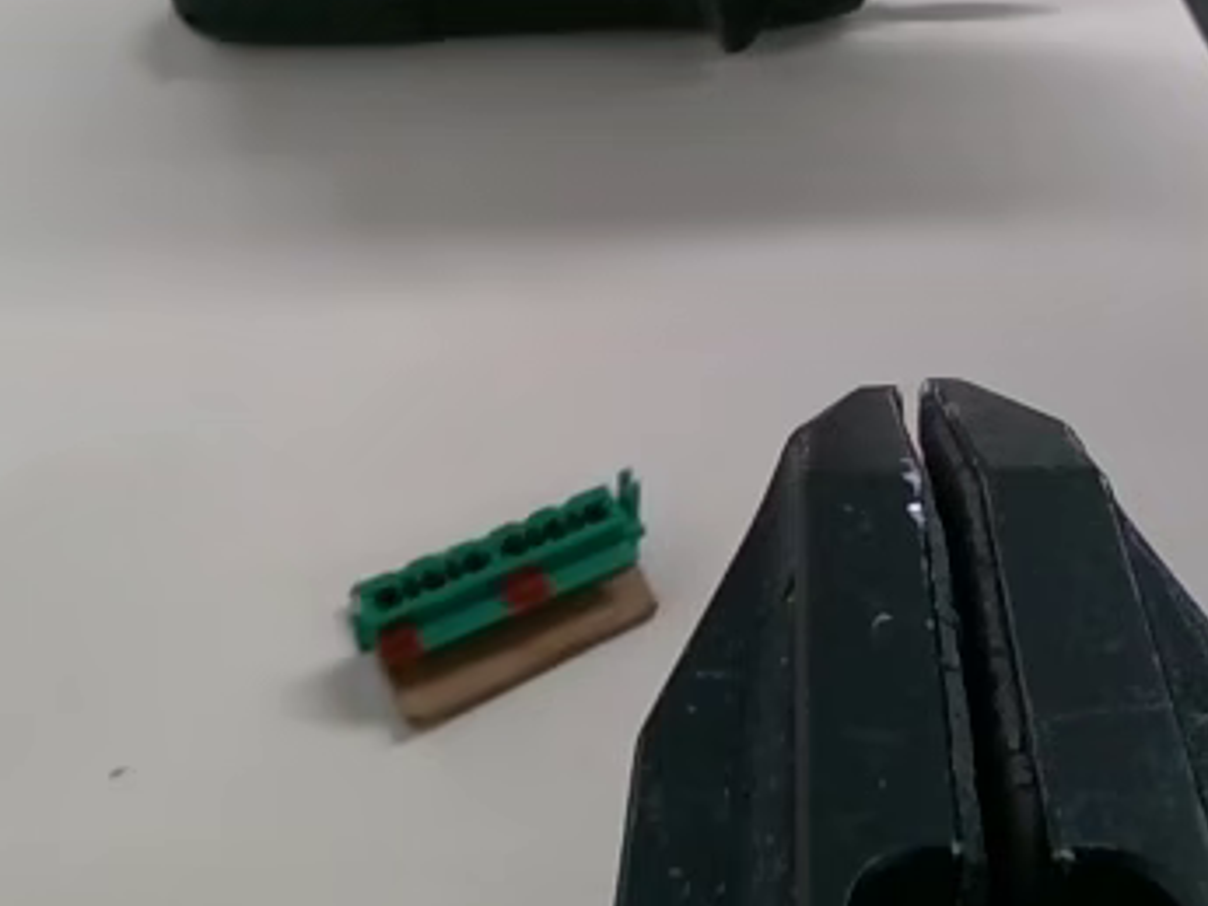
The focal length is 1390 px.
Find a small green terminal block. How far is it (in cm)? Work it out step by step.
Pixel: (575, 547)
Edges: (354, 635), (639, 516)
Apparent size = sqrt((639 - 354)**2 + (635 - 516)**2) = 309 px
True size ~ 4.7 cm
Distance from the camera = focal length * true size / apparent size = 1390 * 4.7 / 309 = 21.1 cm
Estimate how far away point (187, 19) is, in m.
0.35
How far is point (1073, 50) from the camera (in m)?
0.38
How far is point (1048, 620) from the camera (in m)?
0.07
